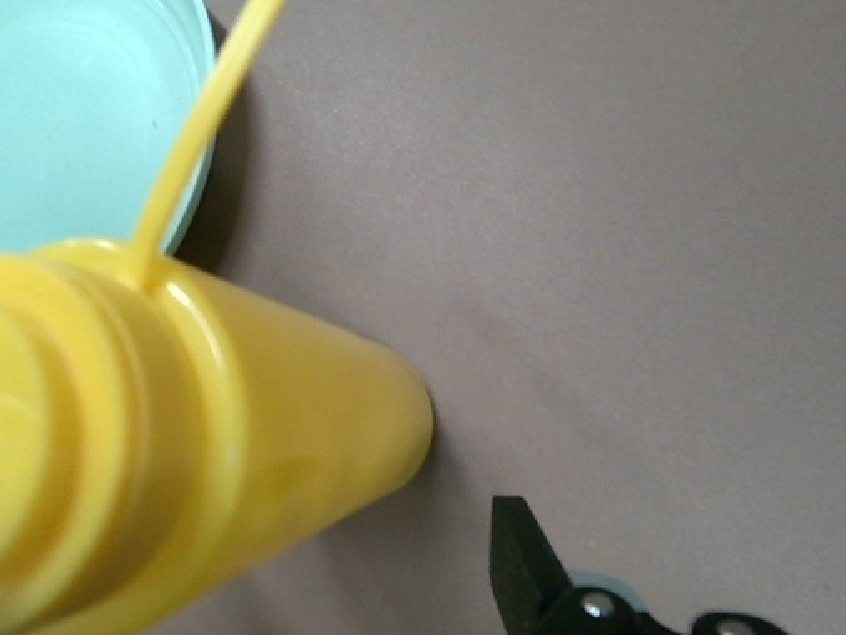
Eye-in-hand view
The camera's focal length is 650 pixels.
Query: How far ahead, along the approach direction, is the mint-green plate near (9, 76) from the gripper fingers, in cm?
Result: I'd say 11.9 cm.
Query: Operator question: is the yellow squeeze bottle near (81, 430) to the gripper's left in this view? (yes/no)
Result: Yes.
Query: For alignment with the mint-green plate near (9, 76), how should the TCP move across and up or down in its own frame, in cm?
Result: You'd move 12.9 cm left and 12.9 cm up.
